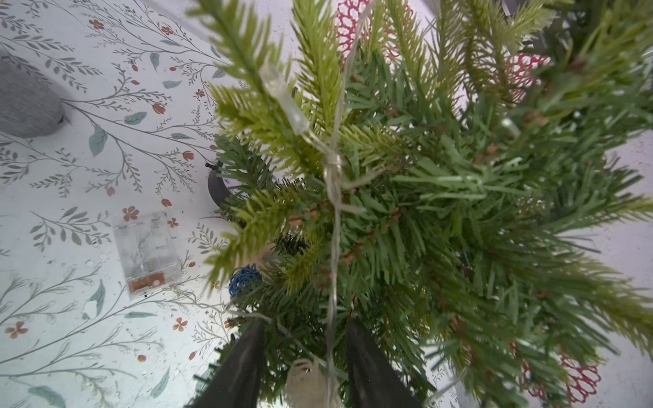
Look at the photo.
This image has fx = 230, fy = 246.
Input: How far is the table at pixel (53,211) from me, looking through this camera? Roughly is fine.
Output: 23 cm
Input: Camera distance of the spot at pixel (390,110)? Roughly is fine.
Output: 9 cm
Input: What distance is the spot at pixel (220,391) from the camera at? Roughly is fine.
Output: 6 cm
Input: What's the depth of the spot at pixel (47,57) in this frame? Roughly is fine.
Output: 27 cm
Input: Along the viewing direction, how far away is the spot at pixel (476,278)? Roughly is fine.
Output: 10 cm
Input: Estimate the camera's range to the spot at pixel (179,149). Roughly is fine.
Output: 33 cm
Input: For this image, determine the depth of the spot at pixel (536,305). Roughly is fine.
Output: 9 cm
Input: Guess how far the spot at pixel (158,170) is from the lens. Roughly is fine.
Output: 30 cm
